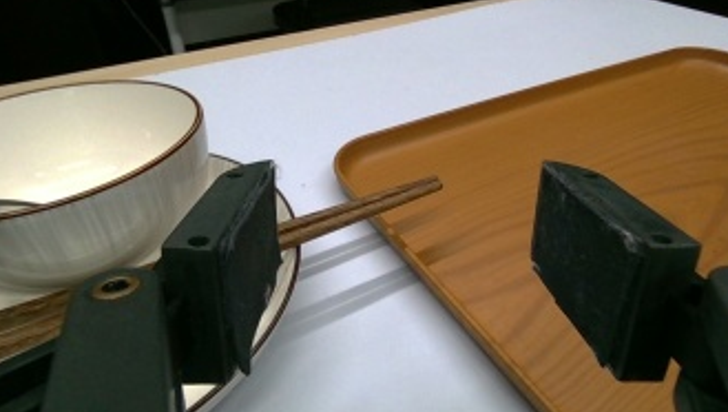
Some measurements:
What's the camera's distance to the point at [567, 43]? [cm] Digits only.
47
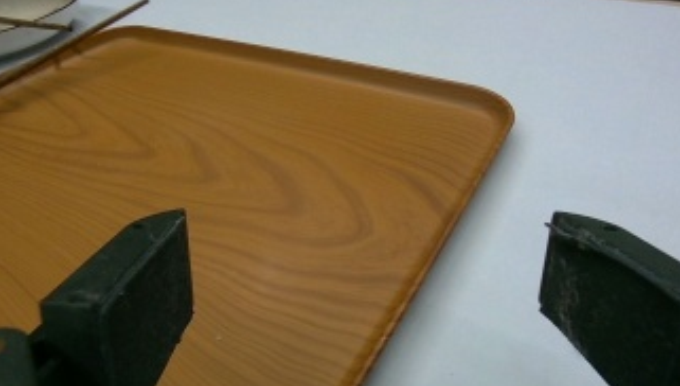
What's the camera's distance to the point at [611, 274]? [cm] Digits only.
8
